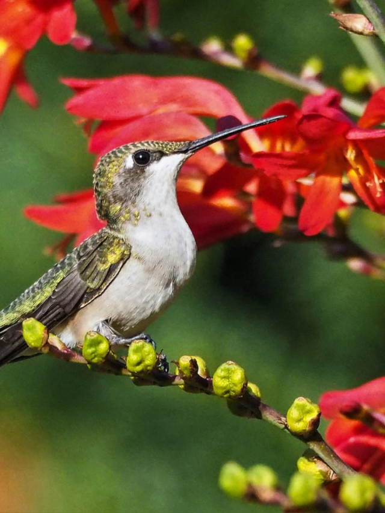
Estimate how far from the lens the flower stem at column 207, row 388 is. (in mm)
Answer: 202 mm.
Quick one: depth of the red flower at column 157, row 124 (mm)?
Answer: 240 mm.
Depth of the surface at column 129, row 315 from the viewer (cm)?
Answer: 25.1 cm.
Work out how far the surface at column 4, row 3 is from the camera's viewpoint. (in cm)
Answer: 26.4 cm.
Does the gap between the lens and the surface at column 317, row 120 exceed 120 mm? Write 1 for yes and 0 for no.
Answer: 1
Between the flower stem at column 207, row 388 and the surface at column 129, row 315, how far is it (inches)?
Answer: 2.0 in.
